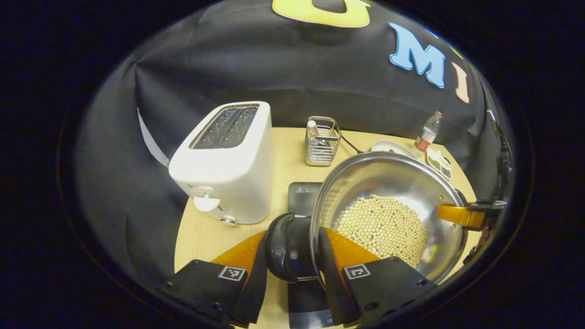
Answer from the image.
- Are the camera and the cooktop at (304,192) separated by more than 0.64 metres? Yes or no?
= no
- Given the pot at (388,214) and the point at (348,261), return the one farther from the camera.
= pot at (388,214)
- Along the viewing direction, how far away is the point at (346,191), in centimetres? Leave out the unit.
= 21.6
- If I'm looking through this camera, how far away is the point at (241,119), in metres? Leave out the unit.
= 0.220
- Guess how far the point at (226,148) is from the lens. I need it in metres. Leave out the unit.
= 0.155
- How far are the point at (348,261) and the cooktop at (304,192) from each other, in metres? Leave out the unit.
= 0.185
